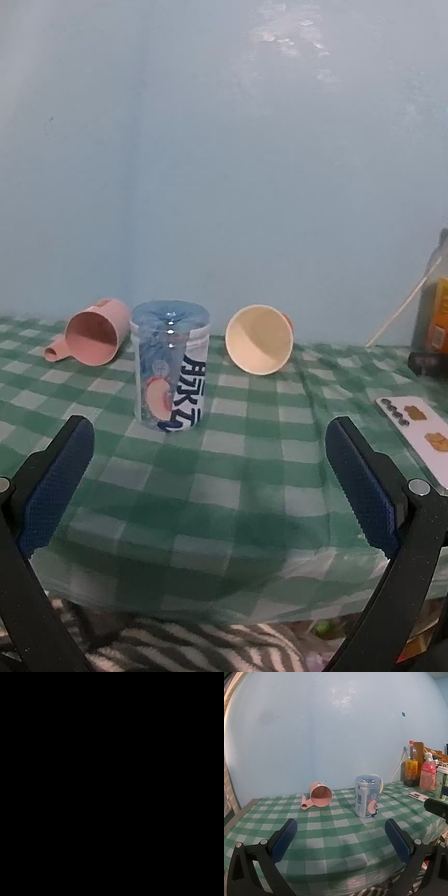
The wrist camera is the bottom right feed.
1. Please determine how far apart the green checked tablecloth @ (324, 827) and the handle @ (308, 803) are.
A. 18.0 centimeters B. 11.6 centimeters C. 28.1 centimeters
B.
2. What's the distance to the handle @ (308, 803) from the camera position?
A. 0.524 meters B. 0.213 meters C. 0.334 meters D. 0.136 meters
C.
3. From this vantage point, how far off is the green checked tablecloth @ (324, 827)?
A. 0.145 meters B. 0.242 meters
B.
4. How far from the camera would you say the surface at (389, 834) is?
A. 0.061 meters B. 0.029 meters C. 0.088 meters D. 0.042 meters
C.
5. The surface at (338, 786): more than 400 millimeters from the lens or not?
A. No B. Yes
B.
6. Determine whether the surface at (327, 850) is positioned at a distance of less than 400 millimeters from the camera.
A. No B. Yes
B.
